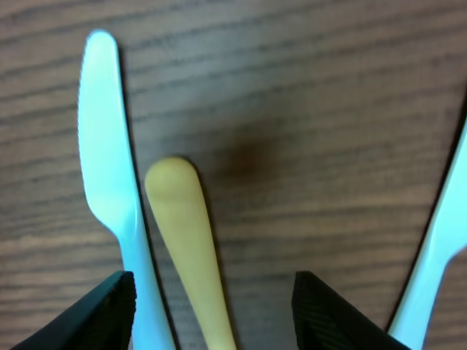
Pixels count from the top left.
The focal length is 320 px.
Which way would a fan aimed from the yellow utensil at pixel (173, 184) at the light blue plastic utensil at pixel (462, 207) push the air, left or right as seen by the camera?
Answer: right
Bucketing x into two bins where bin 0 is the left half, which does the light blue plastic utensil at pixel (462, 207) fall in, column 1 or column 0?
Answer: column 1
